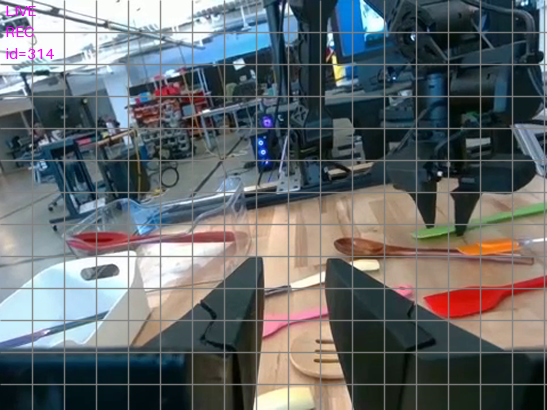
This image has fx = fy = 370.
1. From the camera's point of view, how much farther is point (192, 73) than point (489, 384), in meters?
Approx. 4.47 m
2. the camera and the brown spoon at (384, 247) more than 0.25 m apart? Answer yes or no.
Yes
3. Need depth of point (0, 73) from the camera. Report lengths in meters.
Approx. 4.35 m
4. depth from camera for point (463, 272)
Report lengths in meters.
Approx. 0.33 m
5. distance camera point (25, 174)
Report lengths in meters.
Approx. 4.94 m
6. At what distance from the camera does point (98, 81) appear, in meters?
Approx. 4.46 m
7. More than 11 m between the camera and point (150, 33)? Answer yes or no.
No
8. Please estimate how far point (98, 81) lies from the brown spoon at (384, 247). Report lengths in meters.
Approx. 4.91 m
